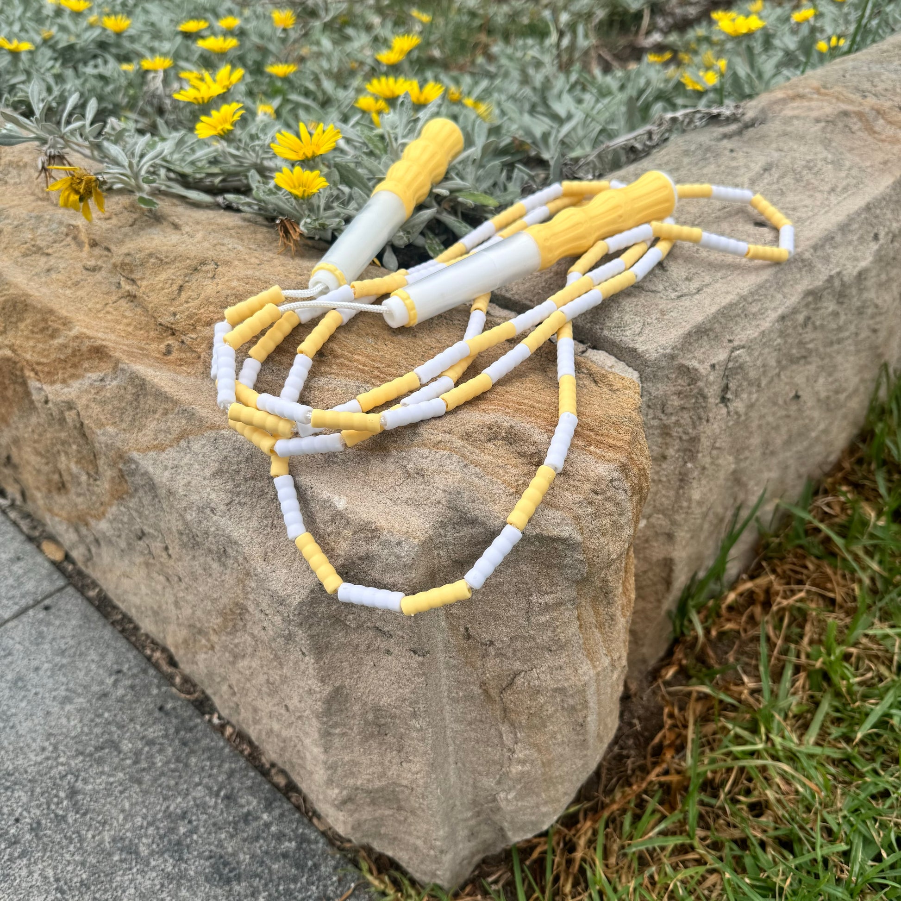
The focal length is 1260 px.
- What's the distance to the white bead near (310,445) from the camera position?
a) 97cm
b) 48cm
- b
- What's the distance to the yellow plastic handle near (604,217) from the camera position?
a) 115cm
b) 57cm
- b
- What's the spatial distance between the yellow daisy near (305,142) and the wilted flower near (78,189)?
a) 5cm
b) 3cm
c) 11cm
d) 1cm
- c
